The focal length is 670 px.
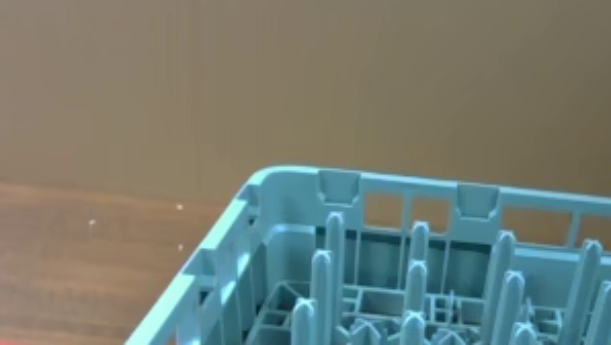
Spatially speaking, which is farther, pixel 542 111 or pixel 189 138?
pixel 189 138

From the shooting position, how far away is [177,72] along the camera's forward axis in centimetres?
62.1

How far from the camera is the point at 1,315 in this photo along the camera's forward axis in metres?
0.471

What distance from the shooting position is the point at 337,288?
41.4cm

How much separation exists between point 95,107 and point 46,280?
19.3cm

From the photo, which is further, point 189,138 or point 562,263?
point 189,138

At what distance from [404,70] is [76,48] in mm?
290

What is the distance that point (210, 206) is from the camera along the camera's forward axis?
0.653m

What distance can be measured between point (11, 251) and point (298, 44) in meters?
0.287

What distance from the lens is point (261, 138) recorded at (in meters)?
0.627

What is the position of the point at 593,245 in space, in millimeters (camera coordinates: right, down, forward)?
(172, 42, 375)

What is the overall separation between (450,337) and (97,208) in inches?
14.76

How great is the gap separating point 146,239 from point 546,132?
1.173 ft

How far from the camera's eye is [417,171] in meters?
0.607

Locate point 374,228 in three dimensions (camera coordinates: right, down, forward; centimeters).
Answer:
(4.9, 4.0, 46.4)

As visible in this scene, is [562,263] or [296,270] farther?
[296,270]

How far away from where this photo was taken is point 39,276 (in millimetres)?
521

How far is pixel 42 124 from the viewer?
666 mm

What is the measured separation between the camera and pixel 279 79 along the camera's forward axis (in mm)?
604

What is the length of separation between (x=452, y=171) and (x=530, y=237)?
13.5 cm

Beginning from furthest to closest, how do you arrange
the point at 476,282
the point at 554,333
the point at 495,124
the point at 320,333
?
the point at 495,124 → the point at 476,282 → the point at 554,333 → the point at 320,333

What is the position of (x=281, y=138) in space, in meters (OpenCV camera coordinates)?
(-0.019, -0.029, 0.623)

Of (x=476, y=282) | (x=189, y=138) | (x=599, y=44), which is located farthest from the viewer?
(x=189, y=138)
